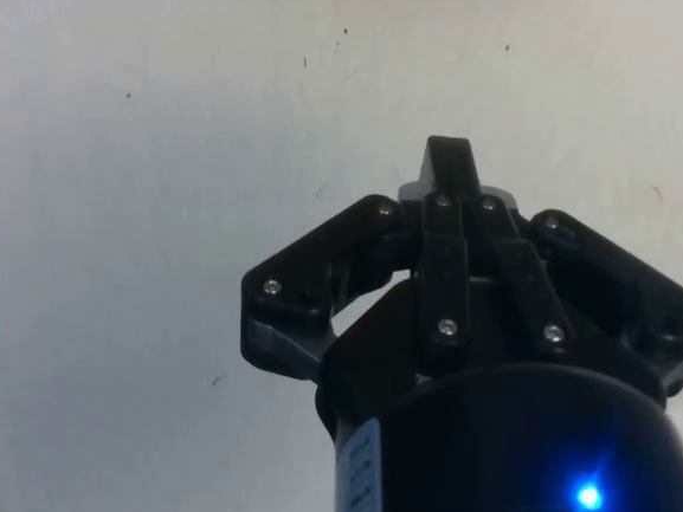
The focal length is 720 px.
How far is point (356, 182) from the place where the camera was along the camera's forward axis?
494mm

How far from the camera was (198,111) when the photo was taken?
1.567 ft

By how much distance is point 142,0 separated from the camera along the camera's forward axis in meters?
0.452

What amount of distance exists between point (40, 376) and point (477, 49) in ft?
1.314

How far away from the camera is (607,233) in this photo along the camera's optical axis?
1.661ft

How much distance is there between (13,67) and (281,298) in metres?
0.390

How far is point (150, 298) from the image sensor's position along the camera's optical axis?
0.532 metres

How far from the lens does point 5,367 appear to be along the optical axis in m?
0.556

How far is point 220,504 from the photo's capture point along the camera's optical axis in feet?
1.999

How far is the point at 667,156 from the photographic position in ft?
1.590

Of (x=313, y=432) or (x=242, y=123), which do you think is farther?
(x=313, y=432)

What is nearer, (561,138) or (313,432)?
(561,138)

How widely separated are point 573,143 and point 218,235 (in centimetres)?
25.1

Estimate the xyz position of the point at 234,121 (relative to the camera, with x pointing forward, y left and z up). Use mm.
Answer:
(480, 70, 89)

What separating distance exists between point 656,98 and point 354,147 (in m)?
0.198

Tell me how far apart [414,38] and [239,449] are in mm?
347

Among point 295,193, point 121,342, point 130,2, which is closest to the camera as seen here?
point 130,2

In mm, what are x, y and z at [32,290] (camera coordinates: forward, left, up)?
(530, 224, -25)

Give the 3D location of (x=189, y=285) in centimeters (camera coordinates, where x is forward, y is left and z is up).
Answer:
(52.7, 11.1, -2.2)

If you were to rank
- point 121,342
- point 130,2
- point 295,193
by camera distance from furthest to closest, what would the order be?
point 121,342 > point 295,193 > point 130,2

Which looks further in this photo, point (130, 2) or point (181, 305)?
point (181, 305)

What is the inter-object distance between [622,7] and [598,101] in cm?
5.7

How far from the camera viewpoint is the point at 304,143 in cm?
48.4
